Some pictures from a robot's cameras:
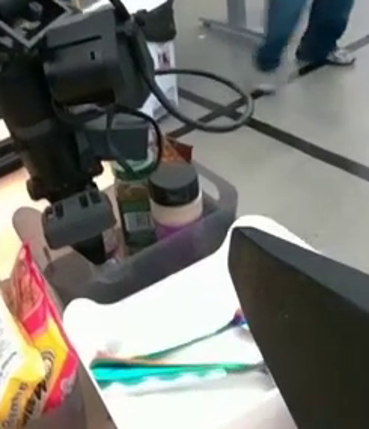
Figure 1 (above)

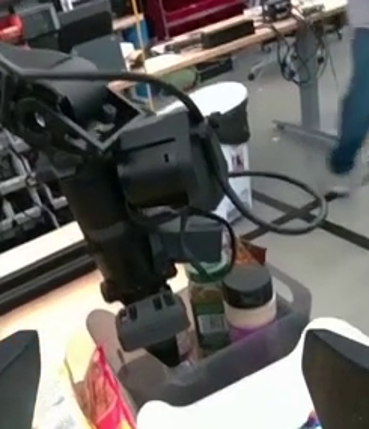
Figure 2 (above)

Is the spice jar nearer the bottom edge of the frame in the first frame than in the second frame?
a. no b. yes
a
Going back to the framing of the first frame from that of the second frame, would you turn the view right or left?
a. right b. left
a
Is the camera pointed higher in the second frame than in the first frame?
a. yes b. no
a
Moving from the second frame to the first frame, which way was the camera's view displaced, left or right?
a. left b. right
b
